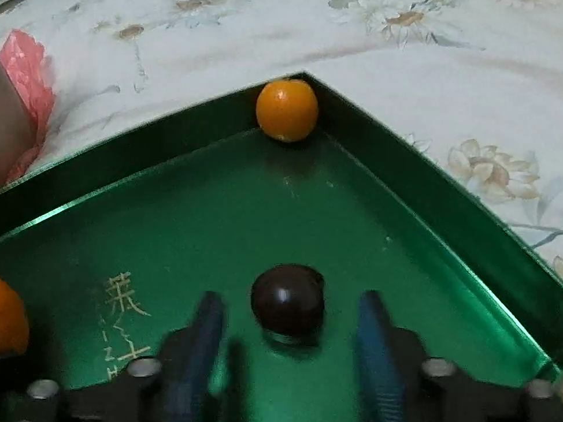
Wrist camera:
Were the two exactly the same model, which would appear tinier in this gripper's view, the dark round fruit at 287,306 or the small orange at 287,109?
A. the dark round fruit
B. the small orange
B. the small orange
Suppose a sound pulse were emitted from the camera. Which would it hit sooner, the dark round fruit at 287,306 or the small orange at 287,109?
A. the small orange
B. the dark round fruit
B. the dark round fruit
